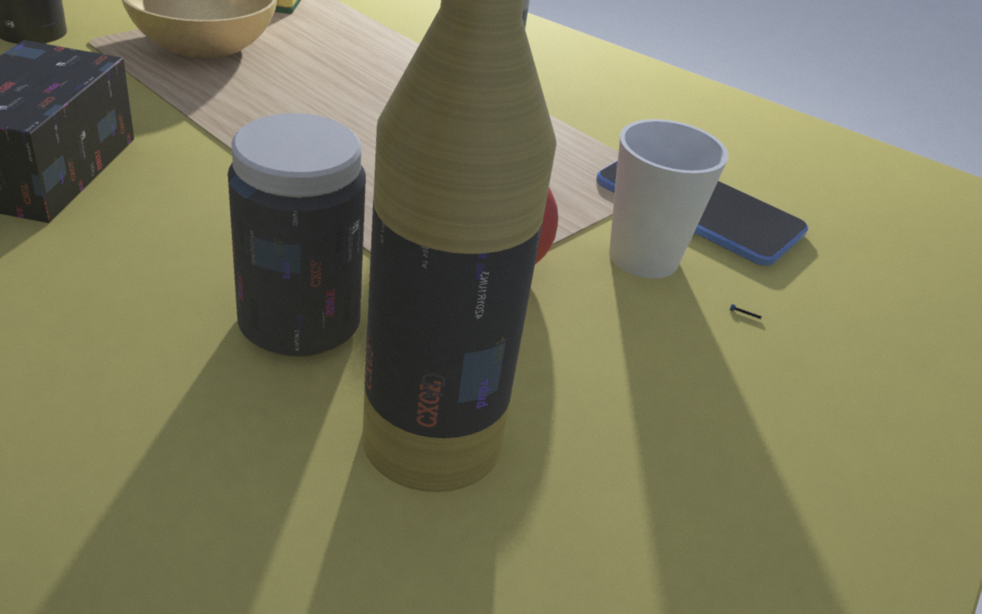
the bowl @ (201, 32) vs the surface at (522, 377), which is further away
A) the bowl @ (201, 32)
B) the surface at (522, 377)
A

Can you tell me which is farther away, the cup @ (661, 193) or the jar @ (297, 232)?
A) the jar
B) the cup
B

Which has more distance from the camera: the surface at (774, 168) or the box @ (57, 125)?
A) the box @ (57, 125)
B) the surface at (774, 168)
B

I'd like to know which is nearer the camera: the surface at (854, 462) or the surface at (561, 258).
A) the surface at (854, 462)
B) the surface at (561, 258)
A

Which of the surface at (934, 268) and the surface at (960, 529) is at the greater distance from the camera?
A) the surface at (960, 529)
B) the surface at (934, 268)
B

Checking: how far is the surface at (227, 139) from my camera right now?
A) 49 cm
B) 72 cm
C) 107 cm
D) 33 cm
B

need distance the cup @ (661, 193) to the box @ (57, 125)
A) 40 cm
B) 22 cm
A

